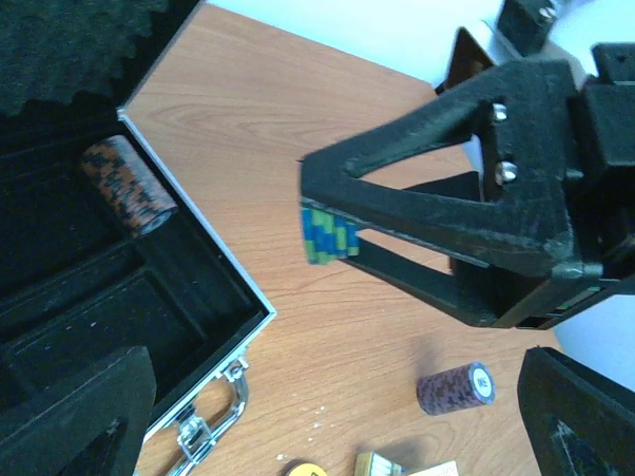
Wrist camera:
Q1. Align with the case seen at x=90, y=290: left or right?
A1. Left.

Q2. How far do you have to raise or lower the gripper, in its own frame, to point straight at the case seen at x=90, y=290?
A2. 86 mm down.

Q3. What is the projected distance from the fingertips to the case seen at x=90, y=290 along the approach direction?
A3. Approx. 160 mm.

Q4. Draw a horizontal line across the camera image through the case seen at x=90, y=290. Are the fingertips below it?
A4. Yes.

